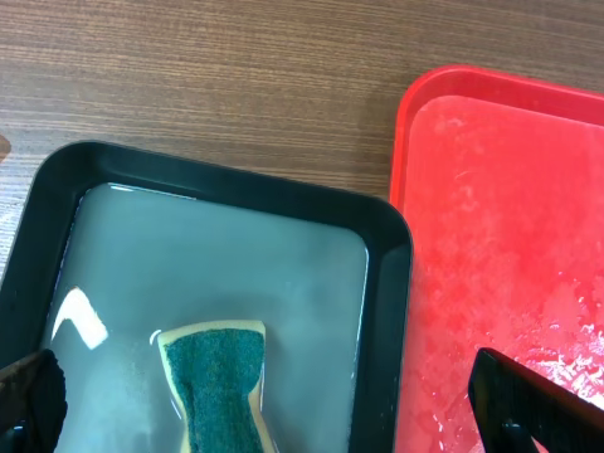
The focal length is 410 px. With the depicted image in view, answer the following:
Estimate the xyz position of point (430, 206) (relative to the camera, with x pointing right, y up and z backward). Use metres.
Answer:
(0.081, 0.012, -0.265)

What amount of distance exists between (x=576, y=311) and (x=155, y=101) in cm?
29.5

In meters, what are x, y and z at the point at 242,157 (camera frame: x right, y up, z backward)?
(-0.037, 0.043, -0.252)

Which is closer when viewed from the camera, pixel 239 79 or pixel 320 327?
pixel 320 327

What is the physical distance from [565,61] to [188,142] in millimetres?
281

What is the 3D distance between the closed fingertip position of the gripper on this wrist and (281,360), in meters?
0.14

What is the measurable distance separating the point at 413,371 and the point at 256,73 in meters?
0.21

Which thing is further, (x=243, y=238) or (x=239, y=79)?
(x=239, y=79)

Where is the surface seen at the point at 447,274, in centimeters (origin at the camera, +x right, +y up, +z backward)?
(8.8, -2.9, -25.6)

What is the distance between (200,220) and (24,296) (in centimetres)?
9.6

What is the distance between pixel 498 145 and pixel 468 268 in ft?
0.29

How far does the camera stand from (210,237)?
23.2cm

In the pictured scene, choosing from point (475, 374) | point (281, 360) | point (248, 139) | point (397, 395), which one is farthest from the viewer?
point (248, 139)

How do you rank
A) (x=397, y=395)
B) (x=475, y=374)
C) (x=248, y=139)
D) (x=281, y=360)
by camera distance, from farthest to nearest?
(x=248, y=139) → (x=281, y=360) → (x=397, y=395) → (x=475, y=374)

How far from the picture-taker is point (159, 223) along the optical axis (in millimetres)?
228

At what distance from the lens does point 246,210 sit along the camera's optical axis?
0.24 metres

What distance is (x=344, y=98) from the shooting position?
27.4 cm

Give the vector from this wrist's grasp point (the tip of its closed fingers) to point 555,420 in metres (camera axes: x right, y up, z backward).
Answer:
(0.051, 0.001, 0.023)

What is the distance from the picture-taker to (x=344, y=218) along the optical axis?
23.7 cm

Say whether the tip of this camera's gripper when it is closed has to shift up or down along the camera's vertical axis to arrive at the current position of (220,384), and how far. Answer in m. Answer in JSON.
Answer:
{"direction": "down", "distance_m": 0.040}

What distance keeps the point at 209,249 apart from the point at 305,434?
113 mm

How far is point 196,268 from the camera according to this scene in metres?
0.23

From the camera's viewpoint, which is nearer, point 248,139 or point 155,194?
point 155,194

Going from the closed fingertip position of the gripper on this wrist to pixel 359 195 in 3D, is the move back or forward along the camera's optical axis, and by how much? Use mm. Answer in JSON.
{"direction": "forward", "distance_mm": 117}

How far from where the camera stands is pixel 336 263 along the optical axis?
242mm

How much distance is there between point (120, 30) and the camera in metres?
0.26

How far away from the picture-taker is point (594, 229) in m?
0.28
